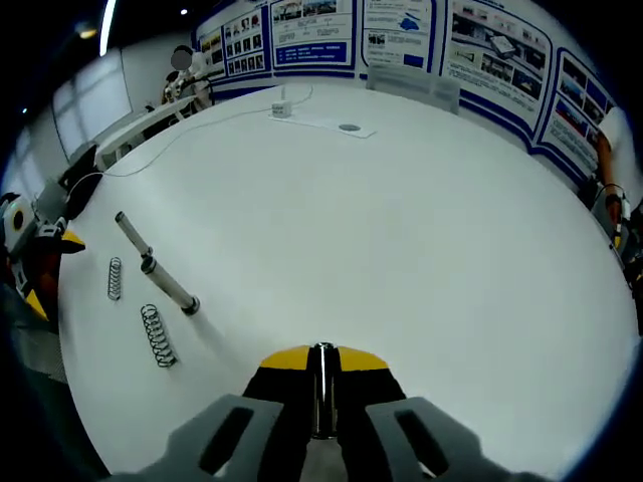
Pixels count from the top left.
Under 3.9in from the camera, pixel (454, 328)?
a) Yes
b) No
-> b
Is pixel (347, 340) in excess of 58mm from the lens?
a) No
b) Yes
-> b
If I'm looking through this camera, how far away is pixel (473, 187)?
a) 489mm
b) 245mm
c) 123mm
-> b
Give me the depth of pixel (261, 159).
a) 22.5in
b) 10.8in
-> b
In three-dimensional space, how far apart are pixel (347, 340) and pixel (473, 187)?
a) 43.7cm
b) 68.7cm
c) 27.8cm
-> c
